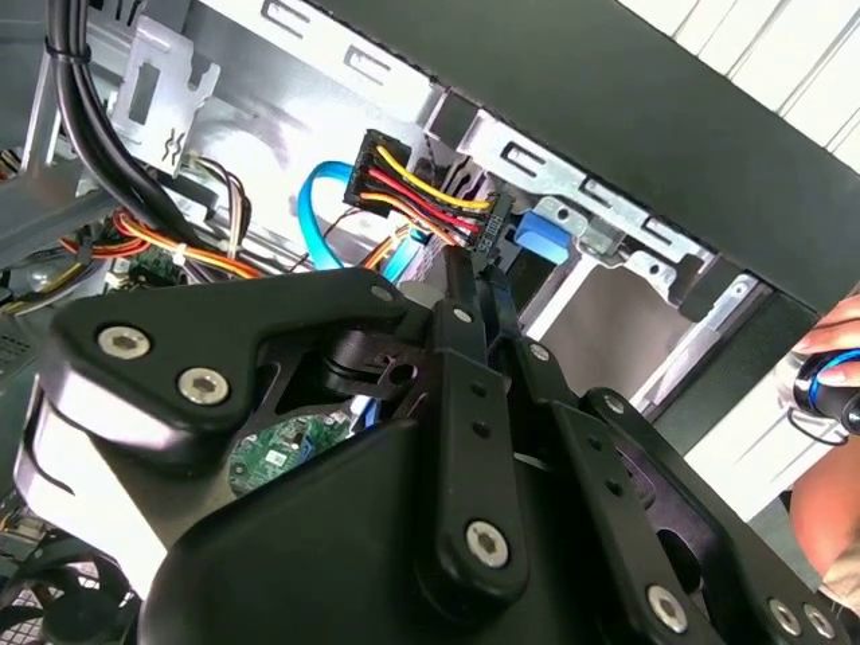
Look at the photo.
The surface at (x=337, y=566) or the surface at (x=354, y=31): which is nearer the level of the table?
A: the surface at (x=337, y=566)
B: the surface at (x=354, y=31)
B

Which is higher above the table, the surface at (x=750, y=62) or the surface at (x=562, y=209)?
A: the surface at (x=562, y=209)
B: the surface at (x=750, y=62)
A

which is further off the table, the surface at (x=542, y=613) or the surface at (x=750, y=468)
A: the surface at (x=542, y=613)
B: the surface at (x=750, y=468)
A

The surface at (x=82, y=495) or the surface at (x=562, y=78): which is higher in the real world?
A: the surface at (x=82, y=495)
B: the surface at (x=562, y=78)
A

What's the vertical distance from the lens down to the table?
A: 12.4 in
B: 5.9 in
A

